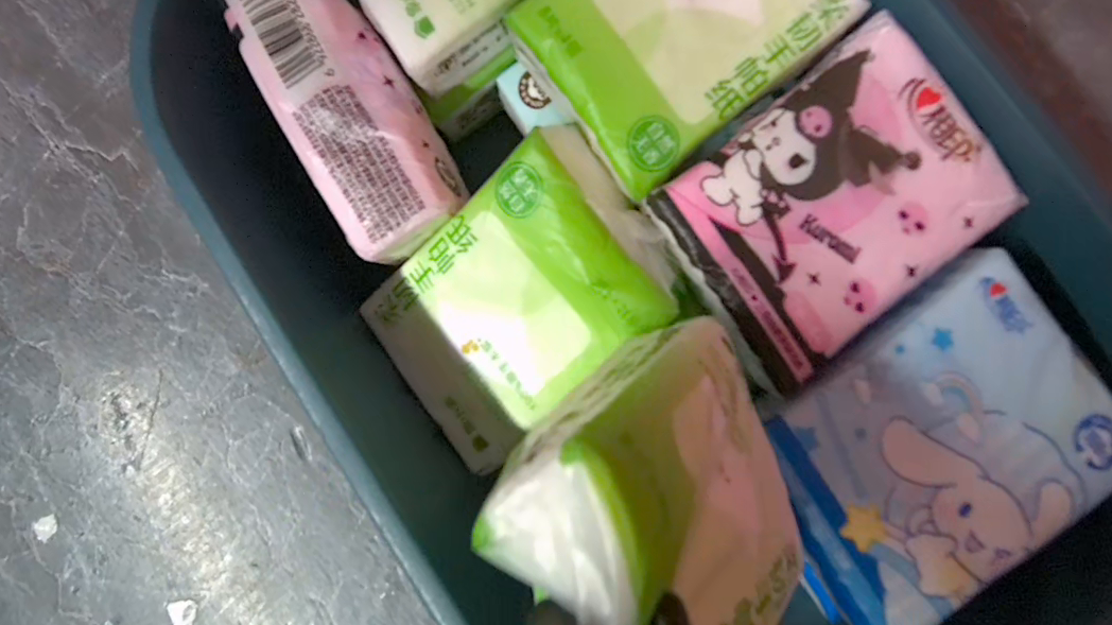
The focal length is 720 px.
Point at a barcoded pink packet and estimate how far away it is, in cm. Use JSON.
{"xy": [331, 82], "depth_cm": 17.1}
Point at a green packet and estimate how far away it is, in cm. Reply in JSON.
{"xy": [706, 2], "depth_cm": 17.0}
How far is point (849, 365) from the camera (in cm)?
15.8
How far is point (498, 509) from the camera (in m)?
0.092
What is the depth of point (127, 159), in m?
0.229
